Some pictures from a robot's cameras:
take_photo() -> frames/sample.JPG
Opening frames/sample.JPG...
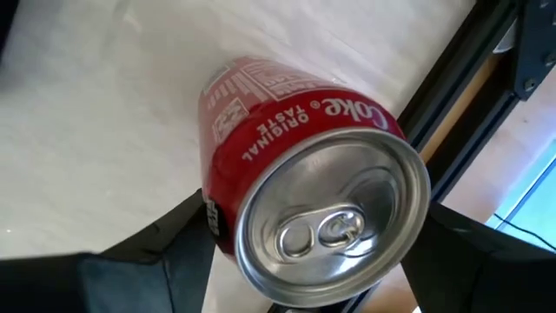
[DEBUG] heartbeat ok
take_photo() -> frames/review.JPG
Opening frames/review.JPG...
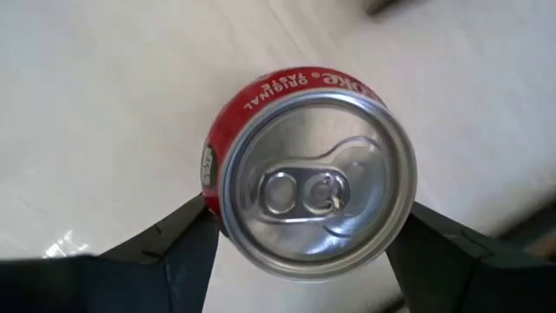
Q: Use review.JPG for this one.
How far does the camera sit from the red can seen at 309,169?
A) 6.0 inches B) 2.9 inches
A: B)
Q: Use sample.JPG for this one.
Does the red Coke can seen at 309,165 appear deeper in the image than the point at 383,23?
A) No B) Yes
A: A)
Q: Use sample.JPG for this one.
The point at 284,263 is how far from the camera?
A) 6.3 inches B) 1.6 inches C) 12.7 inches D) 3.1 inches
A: D)
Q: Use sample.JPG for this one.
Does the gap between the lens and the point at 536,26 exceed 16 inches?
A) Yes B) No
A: B)
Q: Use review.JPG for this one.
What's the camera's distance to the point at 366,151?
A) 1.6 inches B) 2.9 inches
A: B)
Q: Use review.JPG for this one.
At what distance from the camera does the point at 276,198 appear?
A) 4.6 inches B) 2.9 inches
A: B)
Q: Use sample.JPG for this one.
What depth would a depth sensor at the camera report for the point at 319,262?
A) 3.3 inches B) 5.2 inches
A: A)
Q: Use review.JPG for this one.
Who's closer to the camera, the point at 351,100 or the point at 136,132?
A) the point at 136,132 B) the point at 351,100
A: B)
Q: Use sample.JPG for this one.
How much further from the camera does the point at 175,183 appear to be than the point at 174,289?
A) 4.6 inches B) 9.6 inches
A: A)
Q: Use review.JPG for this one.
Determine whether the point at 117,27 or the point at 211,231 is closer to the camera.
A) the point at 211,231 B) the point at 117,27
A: A)
